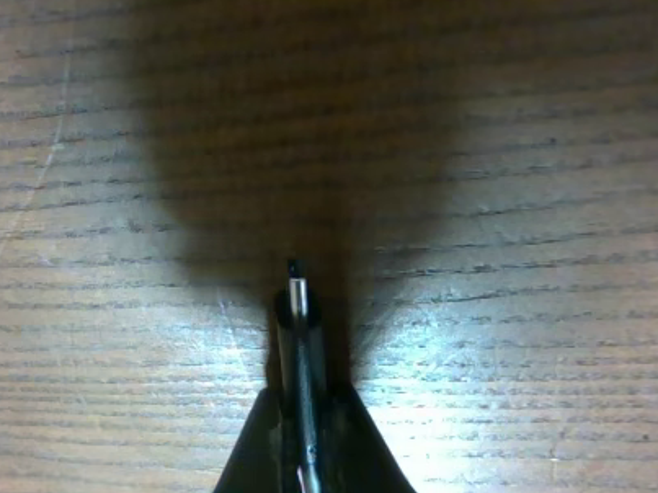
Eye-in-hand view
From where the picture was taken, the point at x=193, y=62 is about 65 mm away.
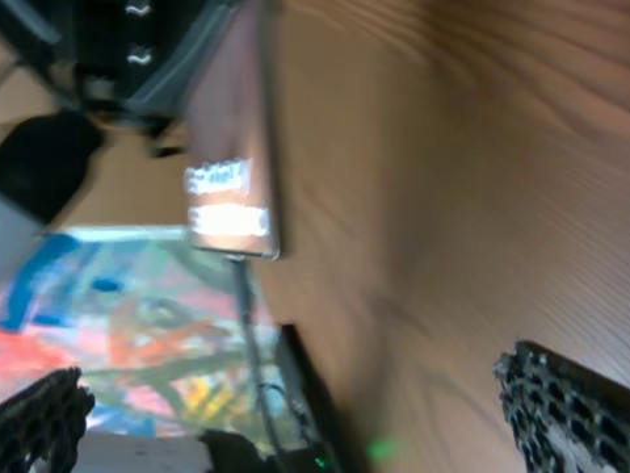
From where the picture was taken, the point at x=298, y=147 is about 585 mm away.
